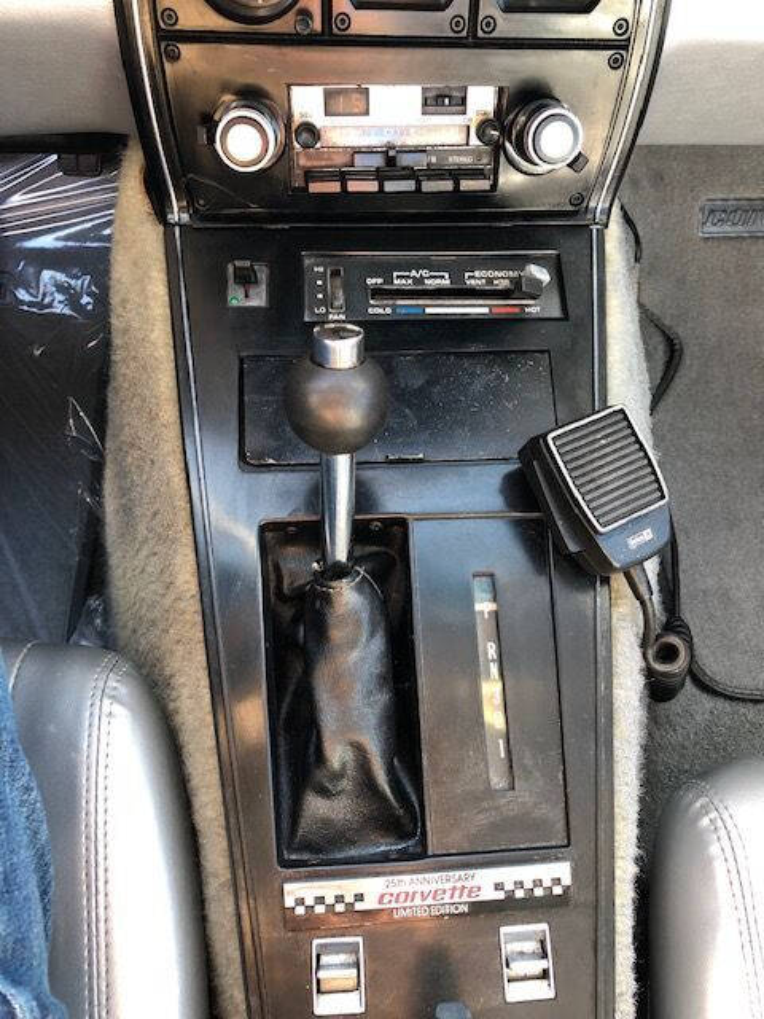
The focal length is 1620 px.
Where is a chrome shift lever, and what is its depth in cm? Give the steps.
Location: (336, 421)
Endpoints: (336, 322), (336, 564)
Apparent size = 564 - 322 = 242 px
Actual size ≈ 9.2 cm
Depth = focal length × actual size / apparent size = 1620 × 9.2 / 242 = 61.6 cm
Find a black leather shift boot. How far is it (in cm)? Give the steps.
Location: (343, 728)
Endpoints: (336, 581), (349, 858)
Apparent size = √((349 - 336)² + (858 - 581)²) = 277 px
Actual size ≈ 12.0 cm
Depth = focal length × actual size / apparent size = 1620 × 12.0 / 277 = 70.2 cm
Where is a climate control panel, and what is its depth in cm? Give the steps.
Location: (433, 287)
Endpoints: (306, 287), (561, 284)
Apparent size = √((561 - 306)² + (287 - 284)²) = 255 px
Actual size ≈ 12.3 cm
Depth = focal length × actual size / apparent size = 1620 × 12.3 / 255 = 78.1 cm
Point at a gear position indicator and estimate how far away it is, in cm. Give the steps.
Location: (492, 683)
Endpoints: (483, 573), (502, 790)
Apparent size = √((502 - 483)² + (790 - 573)²) = 218 px
Actual size ≈ 9.6 cm
Depth = focal length × actual size / apparent size = 1620 × 9.6 / 218 = 71.3 cm
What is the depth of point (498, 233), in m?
0.799
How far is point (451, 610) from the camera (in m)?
0.722
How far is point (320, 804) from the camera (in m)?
0.706
